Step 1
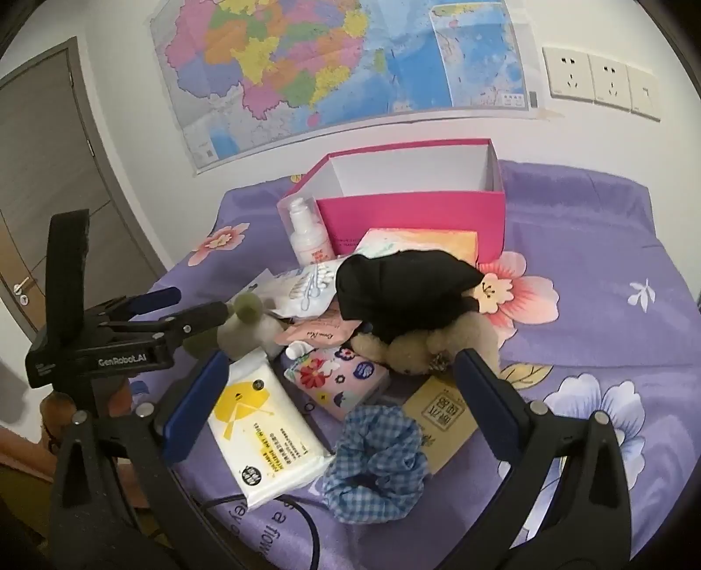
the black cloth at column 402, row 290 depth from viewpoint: 16.5 cm
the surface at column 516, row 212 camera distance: 34.8 cm
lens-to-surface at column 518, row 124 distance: 31.9 cm
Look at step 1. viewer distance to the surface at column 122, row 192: 106.2 cm
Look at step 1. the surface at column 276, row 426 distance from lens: 18.5 cm
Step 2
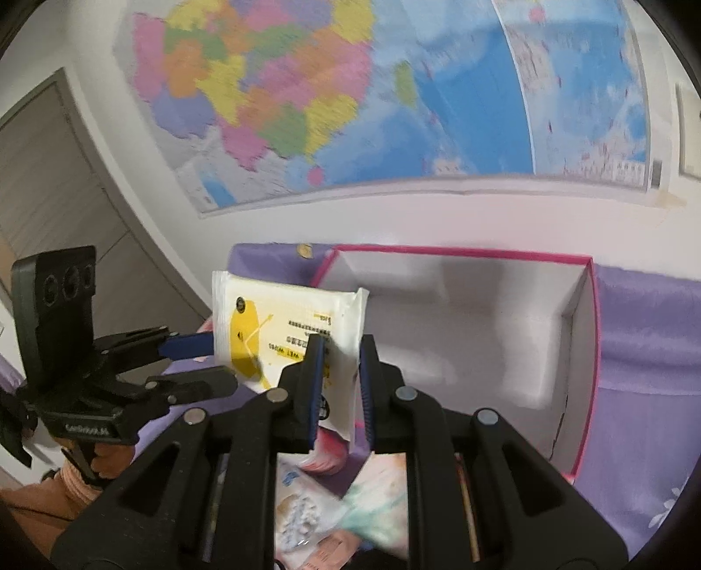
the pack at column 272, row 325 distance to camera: 15.0 cm
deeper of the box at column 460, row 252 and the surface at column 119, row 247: the surface at column 119, row 247
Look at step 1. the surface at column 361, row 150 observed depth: 42.5 cm
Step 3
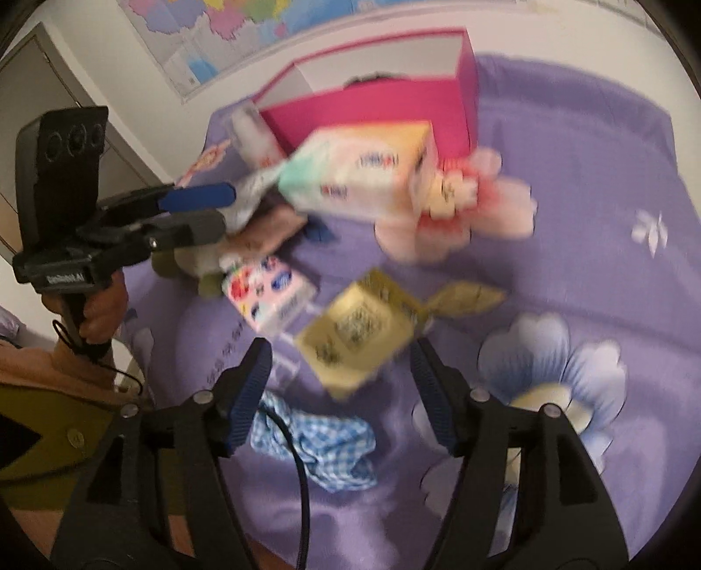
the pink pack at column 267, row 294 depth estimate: 19.6 cm
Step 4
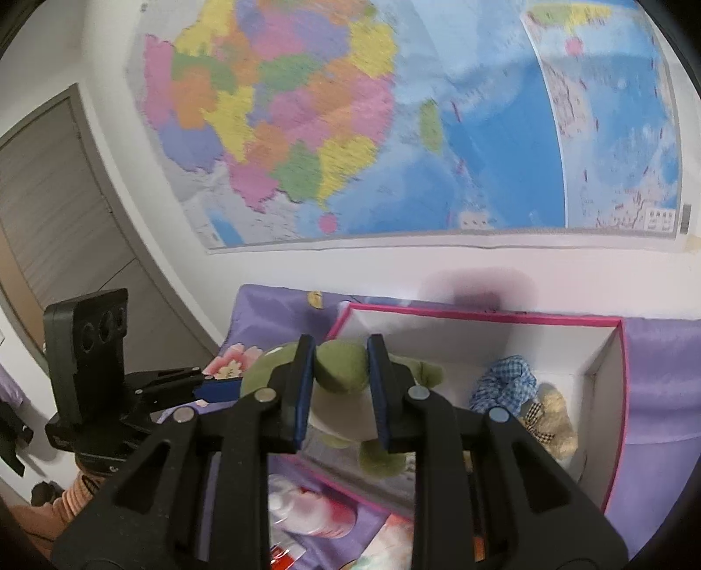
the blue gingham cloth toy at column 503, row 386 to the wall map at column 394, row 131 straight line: 26.2 cm
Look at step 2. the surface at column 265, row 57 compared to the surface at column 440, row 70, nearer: the surface at column 440, row 70
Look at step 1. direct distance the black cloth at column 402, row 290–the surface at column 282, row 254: 30.4 cm
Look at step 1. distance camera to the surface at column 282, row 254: 43.4 cm
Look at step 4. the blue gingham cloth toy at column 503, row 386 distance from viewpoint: 21.1 cm
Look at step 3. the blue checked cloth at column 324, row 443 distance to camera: 13.9 cm
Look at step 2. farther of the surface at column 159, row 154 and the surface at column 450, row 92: the surface at column 159, row 154
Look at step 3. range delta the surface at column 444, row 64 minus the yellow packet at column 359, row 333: 10.7 cm
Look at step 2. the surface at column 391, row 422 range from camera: 7.0 cm
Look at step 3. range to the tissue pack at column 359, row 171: 18.9 cm
